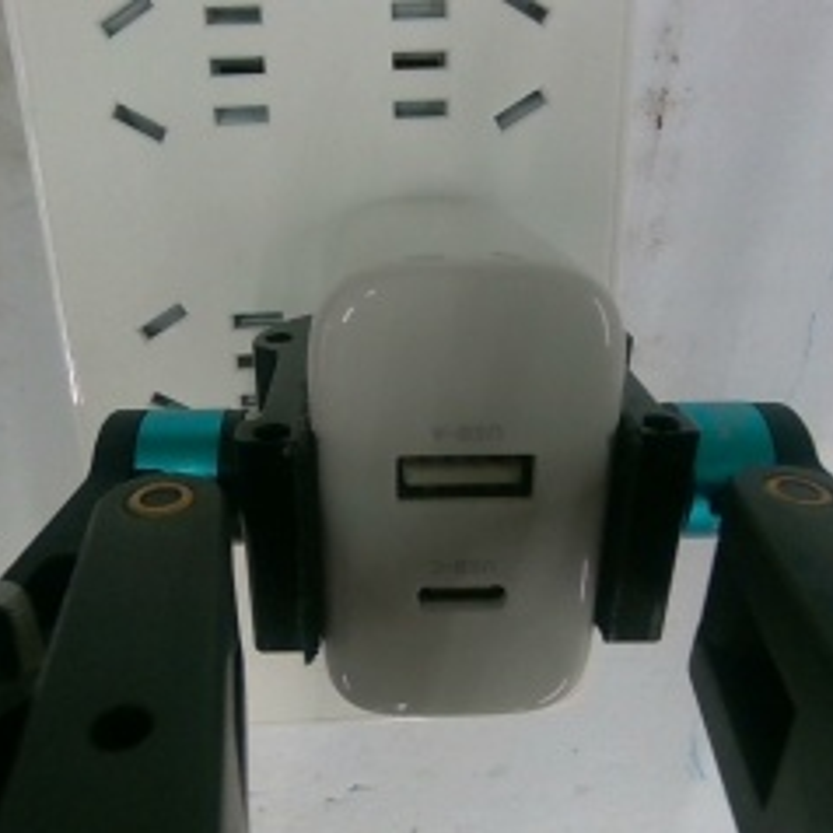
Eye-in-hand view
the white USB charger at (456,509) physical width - 3.3 cm
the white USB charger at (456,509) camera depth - 8.8 cm
